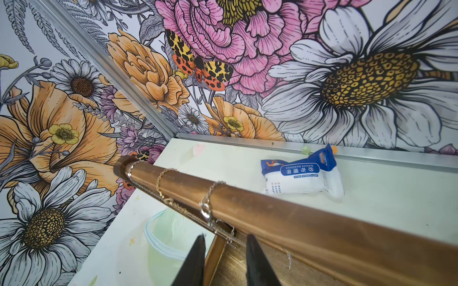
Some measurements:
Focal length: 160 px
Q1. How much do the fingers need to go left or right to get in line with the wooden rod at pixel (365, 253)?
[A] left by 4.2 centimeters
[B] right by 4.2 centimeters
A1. B

